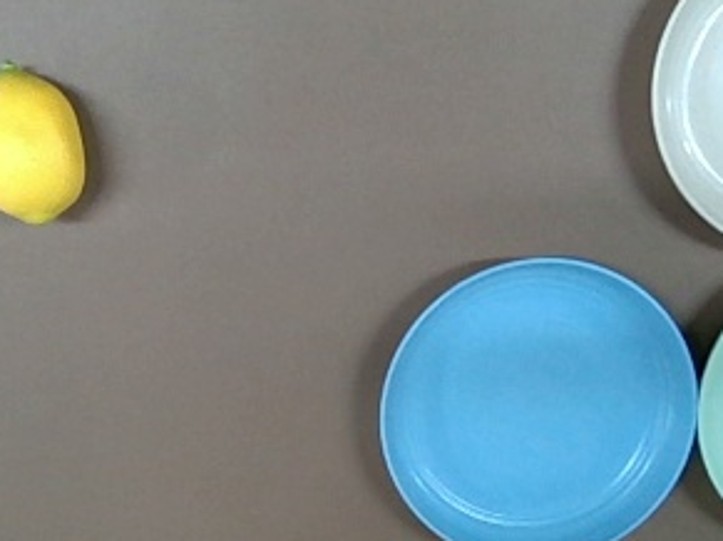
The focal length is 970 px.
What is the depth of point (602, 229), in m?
0.600
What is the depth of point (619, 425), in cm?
61.7
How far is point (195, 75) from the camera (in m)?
0.577
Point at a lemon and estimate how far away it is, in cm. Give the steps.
Location: (28, 152)
Edges: (26, 70), (26, 219)
Size in pixels = 219 - 70 = 149 px
True size ≈ 8.2 cm
Depth = focal length · true size / size in pixels = 970 · 8.2 / 149 = 53.4 cm
